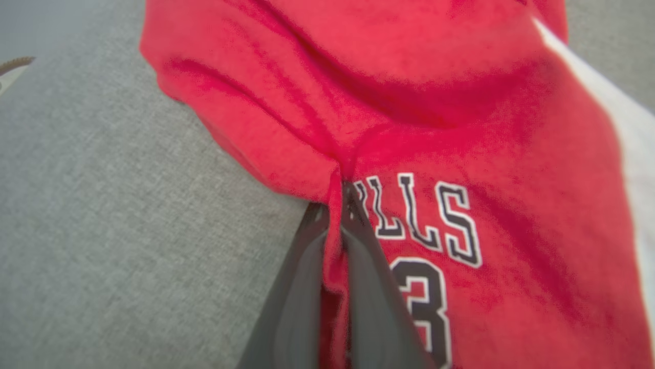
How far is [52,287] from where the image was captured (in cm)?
7.3
